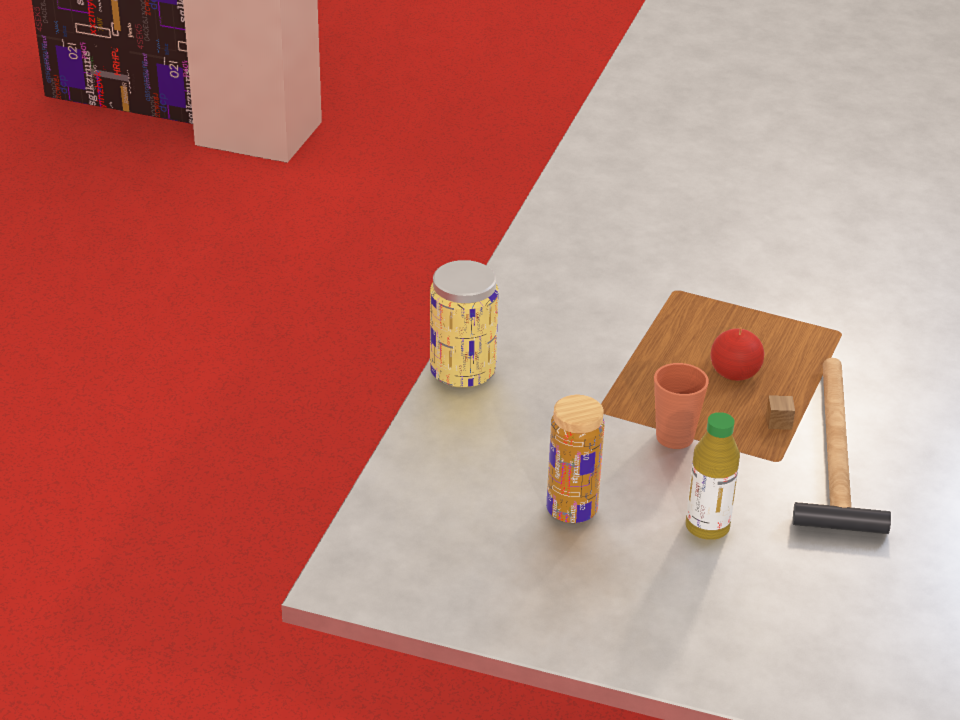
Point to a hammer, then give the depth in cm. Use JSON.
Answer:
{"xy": [838, 470], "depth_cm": 213.4}

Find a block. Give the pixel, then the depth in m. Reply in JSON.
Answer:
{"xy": [780, 412], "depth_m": 2.221}

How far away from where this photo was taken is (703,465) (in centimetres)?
201.0

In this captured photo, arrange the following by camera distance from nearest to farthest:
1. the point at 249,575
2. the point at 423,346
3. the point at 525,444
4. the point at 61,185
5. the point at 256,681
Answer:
1. the point at 525,444
2. the point at 256,681
3. the point at 249,575
4. the point at 423,346
5. the point at 61,185

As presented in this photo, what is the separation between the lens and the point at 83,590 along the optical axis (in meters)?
3.006

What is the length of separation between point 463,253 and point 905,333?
1596mm

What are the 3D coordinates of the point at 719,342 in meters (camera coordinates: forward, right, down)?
(2.292, 0.307, -0.022)

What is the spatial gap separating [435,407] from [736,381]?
15.53 inches

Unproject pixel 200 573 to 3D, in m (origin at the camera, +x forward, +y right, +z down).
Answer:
(3.045, -0.477, 0.364)

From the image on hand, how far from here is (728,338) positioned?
228.7cm

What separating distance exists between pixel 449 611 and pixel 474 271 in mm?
480

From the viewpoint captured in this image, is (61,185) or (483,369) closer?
(483,369)

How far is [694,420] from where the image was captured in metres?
2.176

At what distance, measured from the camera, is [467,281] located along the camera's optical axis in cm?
222.7

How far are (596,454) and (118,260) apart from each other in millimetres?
2035

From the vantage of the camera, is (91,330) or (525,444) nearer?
(525,444)

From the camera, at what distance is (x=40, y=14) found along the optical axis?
167.92 inches

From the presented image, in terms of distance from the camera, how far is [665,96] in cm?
294.5

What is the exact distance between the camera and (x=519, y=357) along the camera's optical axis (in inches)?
92.43
